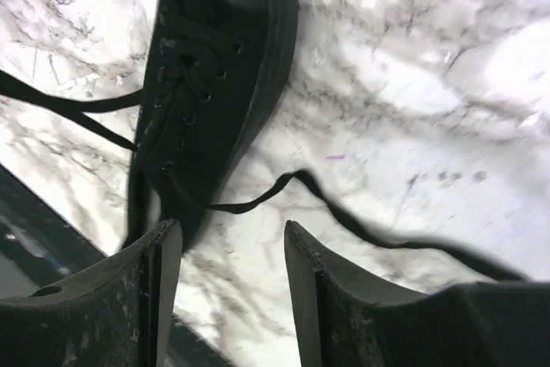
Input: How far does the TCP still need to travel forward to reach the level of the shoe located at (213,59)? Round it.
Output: The fingertips would draw even with the shoe located at (213,59) after a forward move of 4 inches.
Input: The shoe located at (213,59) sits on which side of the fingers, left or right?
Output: To bring the tool in line with the shoe located at (213,59), nudge it left.
